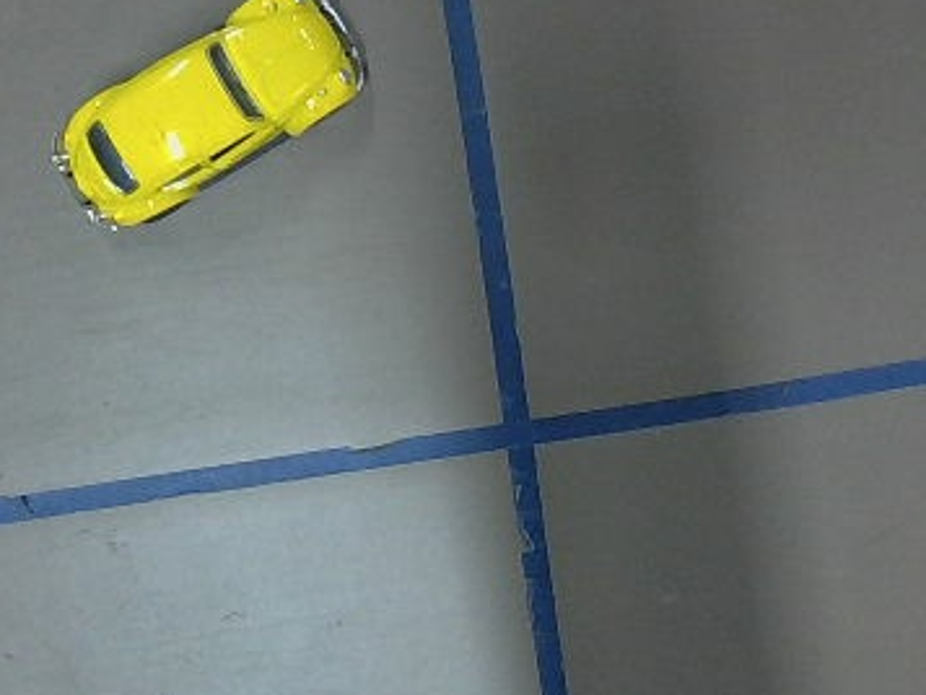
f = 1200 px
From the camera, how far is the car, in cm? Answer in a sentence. From the lens, the car is about 41.0 cm away.
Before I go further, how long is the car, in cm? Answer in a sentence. The actual length of the car is close to 11.2 cm.
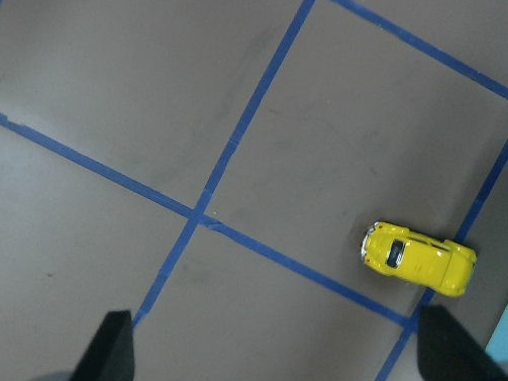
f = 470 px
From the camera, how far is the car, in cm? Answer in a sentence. From the lens, the car is about 41.9 cm away.
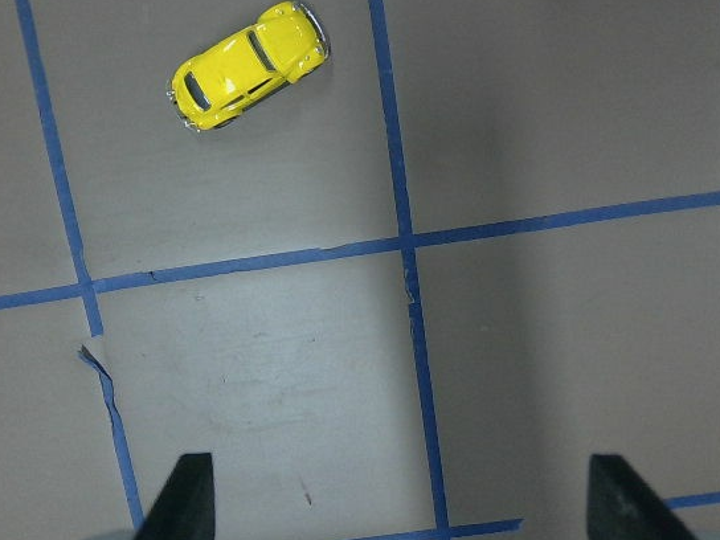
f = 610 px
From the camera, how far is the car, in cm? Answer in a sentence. From the lens, the car is about 39.8 cm away.
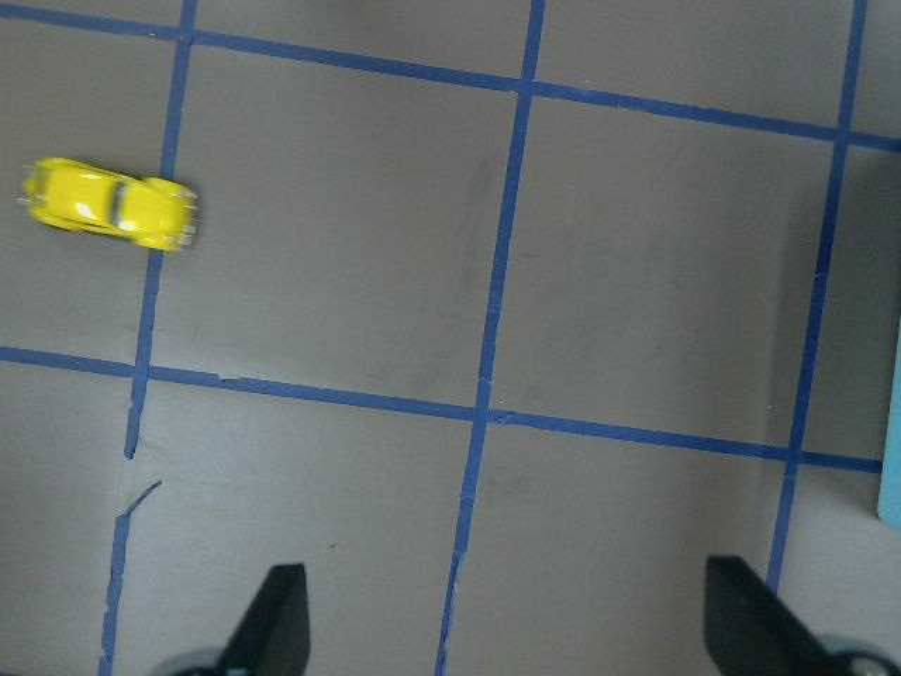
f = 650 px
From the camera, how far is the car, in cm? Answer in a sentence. From the lens, the car is about 43.9 cm away.
